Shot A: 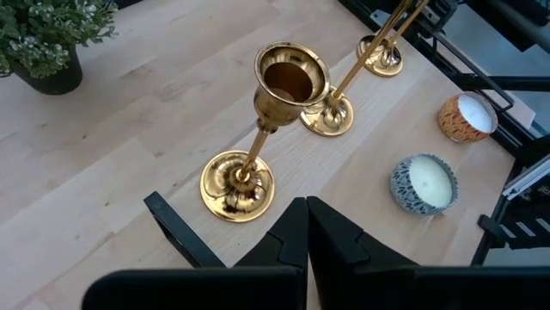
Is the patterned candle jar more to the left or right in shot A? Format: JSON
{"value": "right"}

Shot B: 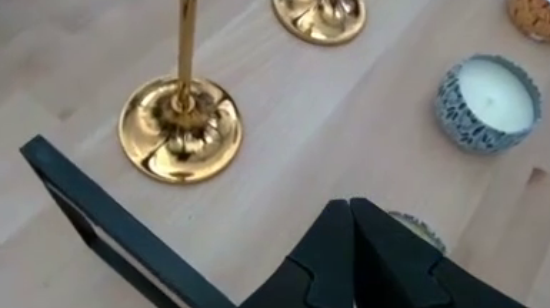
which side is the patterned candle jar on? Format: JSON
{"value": "right"}

